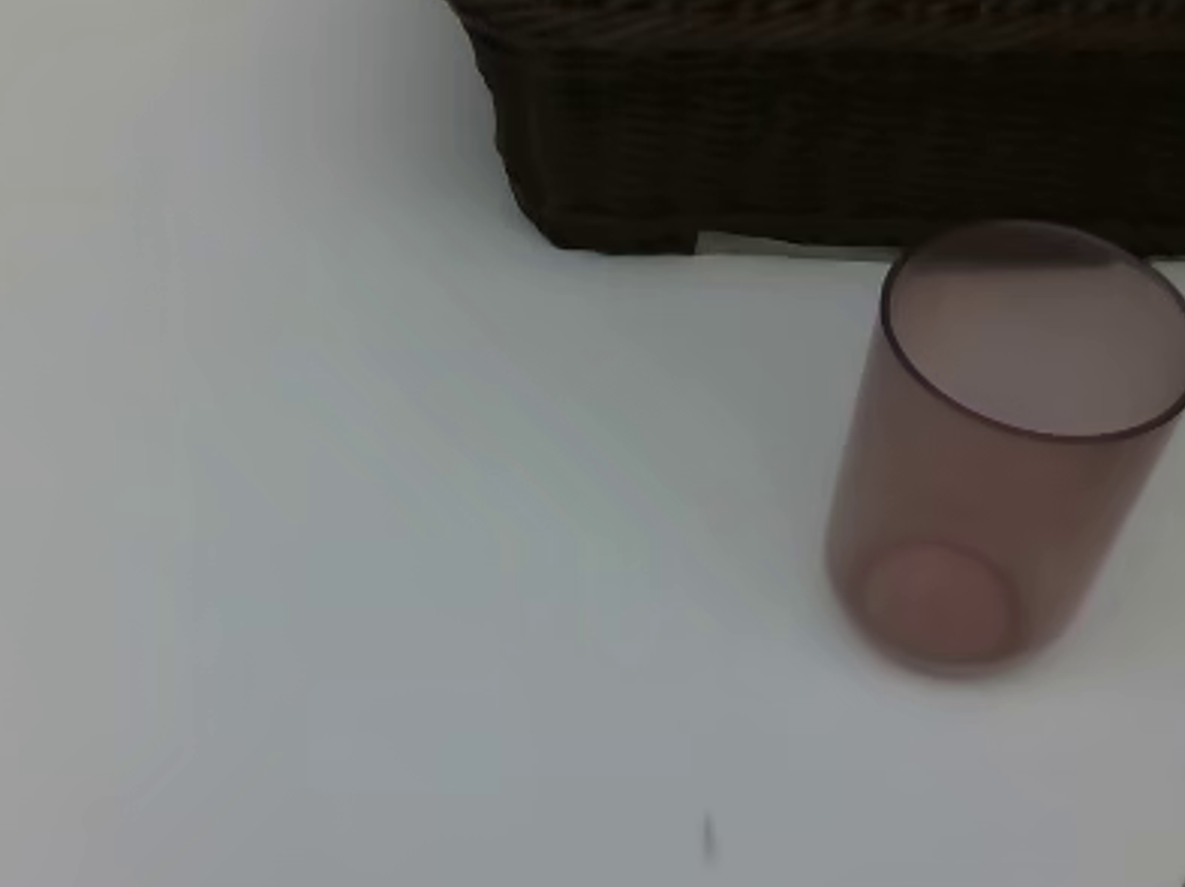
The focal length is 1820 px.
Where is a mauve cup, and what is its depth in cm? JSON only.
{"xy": [1036, 359], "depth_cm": 42.3}
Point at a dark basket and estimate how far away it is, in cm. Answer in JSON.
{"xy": [771, 4], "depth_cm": 45.7}
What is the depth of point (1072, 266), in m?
0.412
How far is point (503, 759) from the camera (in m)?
0.424
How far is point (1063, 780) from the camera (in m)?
0.428
